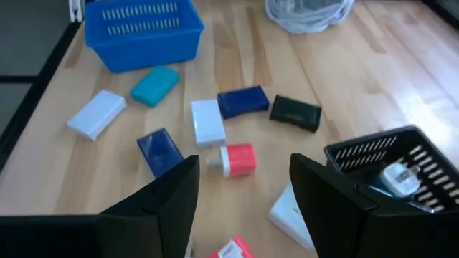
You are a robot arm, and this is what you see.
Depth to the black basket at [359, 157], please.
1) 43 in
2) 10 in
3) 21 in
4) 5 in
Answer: 2
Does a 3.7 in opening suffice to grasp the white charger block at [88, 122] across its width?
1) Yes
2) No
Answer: 1
